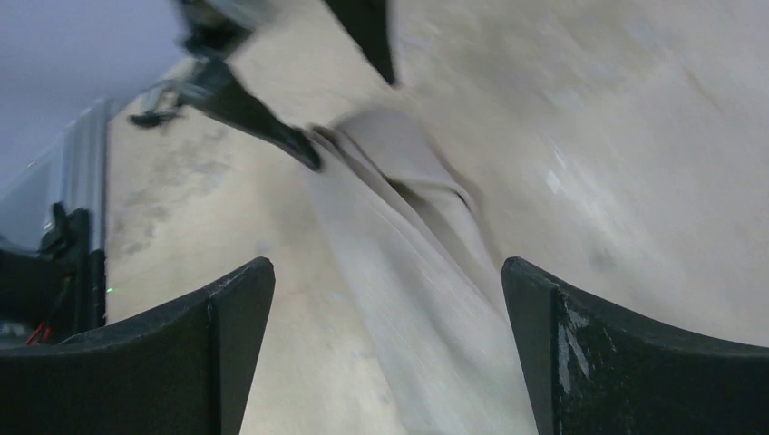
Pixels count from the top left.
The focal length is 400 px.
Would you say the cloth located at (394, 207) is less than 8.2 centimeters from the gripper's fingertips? No
